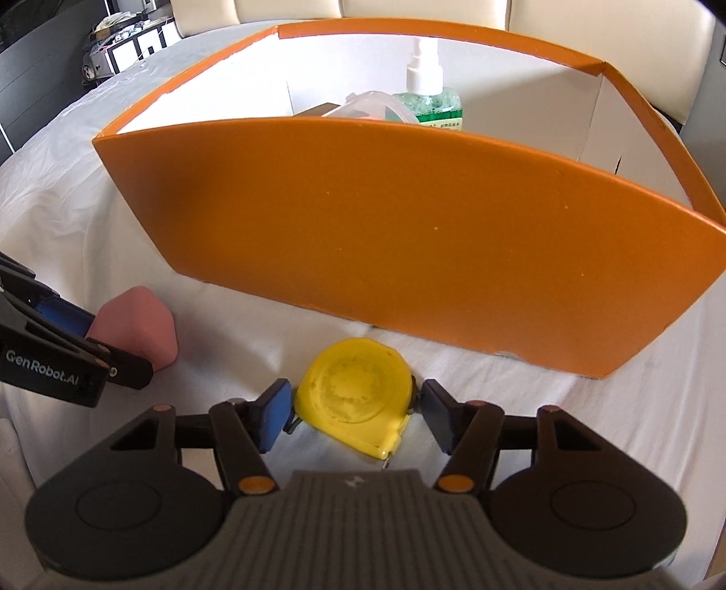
Prompt: How far is the sanitizer bottle at (x=429, y=97) from where the picture was taken in inches? Format: JSON
Response: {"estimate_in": 6.8}

Prompt: How far is the yellow tape measure at (x=358, y=395) from where the picture was taken in inches? Format: JSON
Response: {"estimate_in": 5.0}

Prompt: How far is the surface at (x=475, y=285) from where the picture was taken in inches? Format: JSON
Response: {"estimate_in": 4.9}

